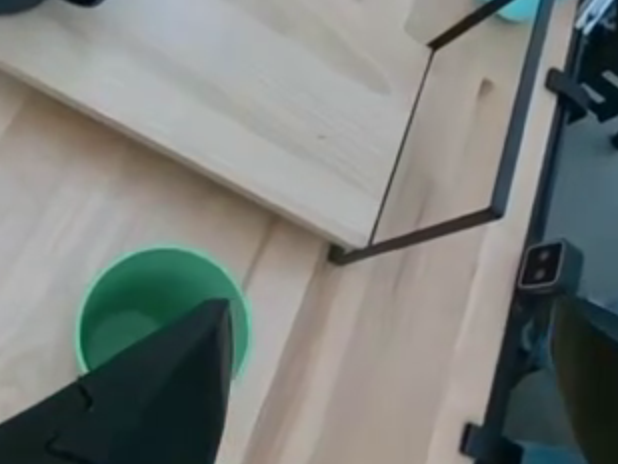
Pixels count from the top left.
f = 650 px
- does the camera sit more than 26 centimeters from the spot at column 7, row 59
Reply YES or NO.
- YES
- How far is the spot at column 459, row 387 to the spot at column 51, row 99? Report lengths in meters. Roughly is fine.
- ~0.38 meters
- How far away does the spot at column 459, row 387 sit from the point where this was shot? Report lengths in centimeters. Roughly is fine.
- ~53 centimeters
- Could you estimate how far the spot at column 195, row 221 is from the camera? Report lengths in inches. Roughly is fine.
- ~18 inches
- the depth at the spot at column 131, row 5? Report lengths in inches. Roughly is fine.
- ~17 inches
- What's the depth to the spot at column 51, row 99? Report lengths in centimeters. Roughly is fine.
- ~45 centimeters
